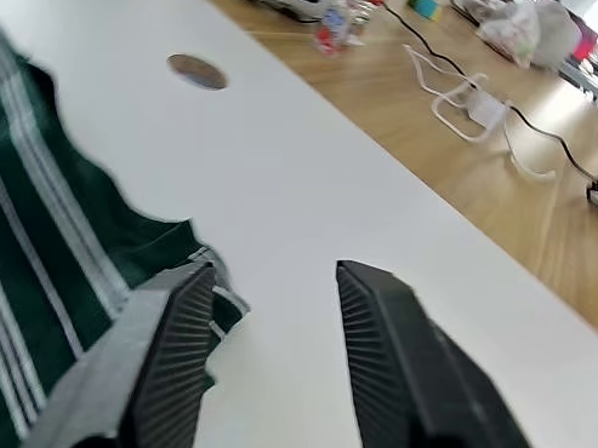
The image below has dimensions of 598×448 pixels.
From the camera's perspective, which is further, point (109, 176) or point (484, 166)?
point (484, 166)

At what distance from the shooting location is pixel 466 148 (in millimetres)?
499

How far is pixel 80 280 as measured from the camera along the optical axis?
0.145 m

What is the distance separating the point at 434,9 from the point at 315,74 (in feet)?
2.767

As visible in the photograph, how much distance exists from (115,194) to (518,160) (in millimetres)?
565

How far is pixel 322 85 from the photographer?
425mm

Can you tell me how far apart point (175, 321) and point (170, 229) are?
0.120m

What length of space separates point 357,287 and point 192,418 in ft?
0.147

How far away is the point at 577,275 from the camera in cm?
38.9

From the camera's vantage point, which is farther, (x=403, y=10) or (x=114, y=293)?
(x=403, y=10)

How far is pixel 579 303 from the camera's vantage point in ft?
1.137

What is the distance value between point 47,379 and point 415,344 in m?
0.121

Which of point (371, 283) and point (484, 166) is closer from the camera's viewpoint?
point (371, 283)

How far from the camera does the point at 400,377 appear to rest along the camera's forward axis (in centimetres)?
5.9

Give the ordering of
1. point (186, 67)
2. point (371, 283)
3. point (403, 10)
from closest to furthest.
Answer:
point (371, 283) < point (186, 67) < point (403, 10)

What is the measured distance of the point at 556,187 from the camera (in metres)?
0.559

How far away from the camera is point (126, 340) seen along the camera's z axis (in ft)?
0.203

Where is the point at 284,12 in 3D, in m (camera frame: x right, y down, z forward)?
(-0.021, -0.293, 0.533)

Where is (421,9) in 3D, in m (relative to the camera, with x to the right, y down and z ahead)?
(0.327, -0.576, 1.049)

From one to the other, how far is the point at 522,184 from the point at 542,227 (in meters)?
0.085

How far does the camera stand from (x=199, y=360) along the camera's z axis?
0.081 meters

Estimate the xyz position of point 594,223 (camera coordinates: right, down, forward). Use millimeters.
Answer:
(408, 0, 529)

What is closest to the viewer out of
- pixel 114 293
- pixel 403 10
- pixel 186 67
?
pixel 114 293
